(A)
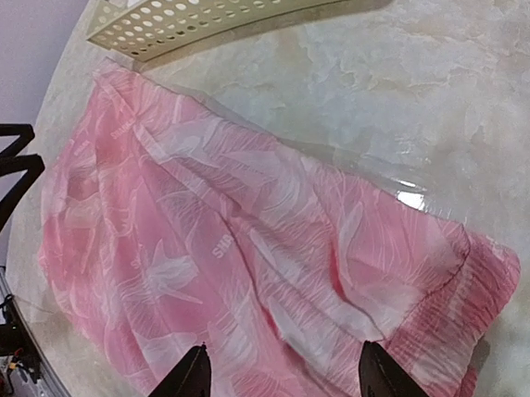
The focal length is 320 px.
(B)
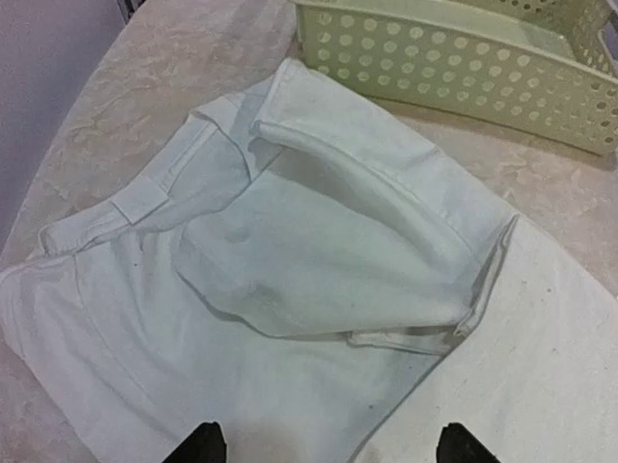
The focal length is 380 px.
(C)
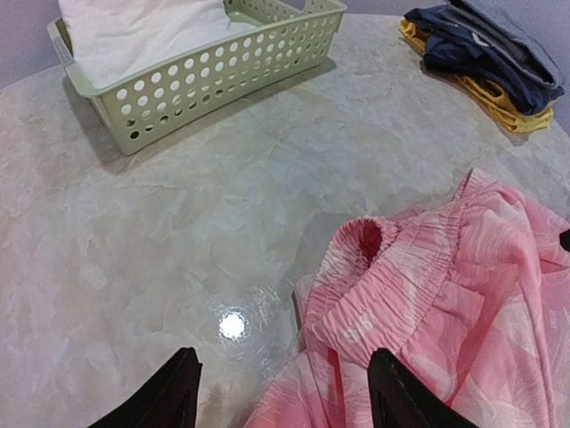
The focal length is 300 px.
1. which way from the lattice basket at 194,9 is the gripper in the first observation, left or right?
Right
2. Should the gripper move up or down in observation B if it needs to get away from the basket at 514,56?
Down
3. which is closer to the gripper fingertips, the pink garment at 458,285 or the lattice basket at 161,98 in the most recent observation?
The pink garment
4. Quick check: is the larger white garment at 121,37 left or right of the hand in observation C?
Left
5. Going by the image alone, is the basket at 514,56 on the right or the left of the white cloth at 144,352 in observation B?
Right
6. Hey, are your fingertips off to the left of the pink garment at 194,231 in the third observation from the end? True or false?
False
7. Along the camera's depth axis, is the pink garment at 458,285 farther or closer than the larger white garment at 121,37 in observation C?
Closer
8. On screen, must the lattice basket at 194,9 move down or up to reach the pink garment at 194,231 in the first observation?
Down
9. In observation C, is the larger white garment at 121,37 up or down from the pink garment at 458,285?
Up
